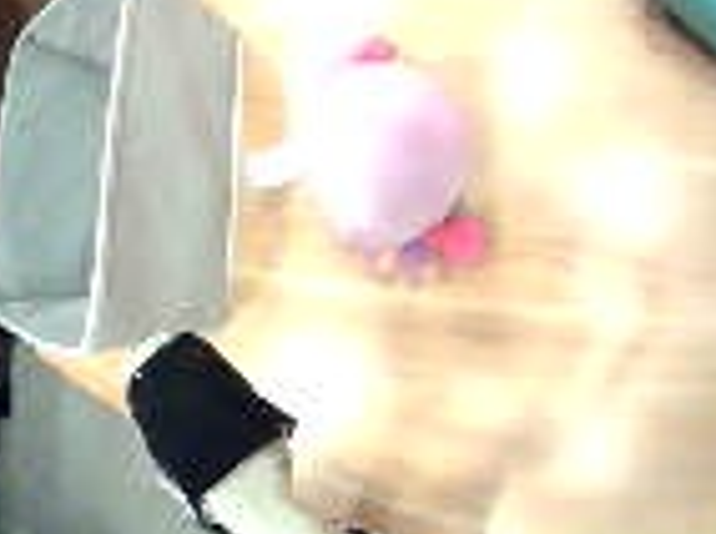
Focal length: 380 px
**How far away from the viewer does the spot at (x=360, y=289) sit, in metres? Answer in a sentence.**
The estimated depth of the spot at (x=360, y=289) from the camera is 0.321 metres.

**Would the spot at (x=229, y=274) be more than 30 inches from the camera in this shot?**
nope

